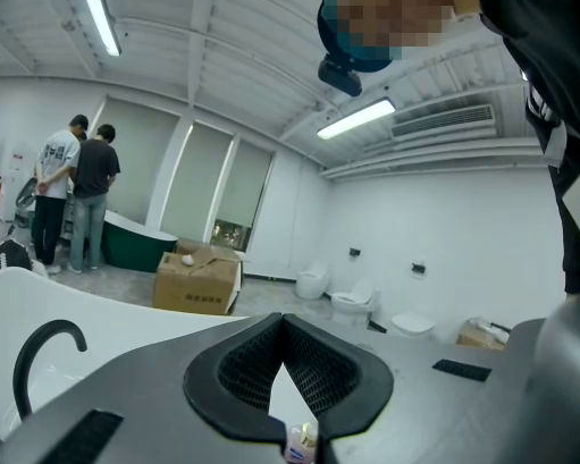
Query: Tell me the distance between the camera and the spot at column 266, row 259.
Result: Looking through the camera, the spot at column 266, row 259 is about 3.30 m away.
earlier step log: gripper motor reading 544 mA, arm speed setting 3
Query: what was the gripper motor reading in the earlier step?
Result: the gripper motor reading was 544 mA.
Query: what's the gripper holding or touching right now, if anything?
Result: there's a small, pale object with some colored print at the tips of the gripper, but it's not clear exactly what it is.
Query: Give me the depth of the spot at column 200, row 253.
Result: The spot at column 200, row 253 has a depth from the camera of 1.72 m.
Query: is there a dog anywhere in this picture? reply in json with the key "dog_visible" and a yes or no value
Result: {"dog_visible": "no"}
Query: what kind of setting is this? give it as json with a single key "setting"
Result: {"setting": "a white indoor room with bathroom fixtures on display"}
